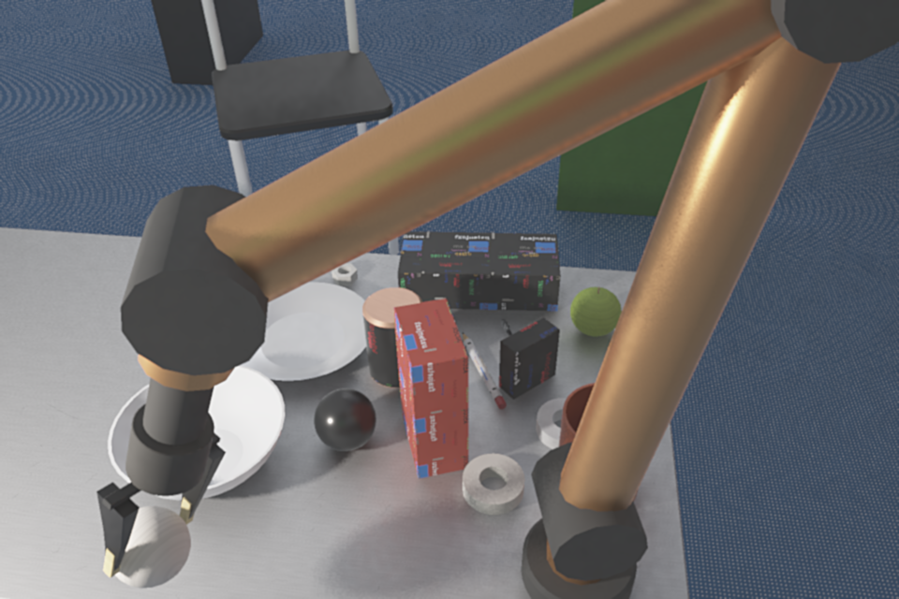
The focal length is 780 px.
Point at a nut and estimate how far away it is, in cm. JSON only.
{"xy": [345, 274], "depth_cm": 113.7}
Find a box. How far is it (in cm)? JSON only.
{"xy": [528, 357], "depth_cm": 93.4}
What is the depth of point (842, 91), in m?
3.06
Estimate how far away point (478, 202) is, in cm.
247.6
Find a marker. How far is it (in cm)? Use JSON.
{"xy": [484, 372], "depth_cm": 98.6}
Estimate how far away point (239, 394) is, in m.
0.94
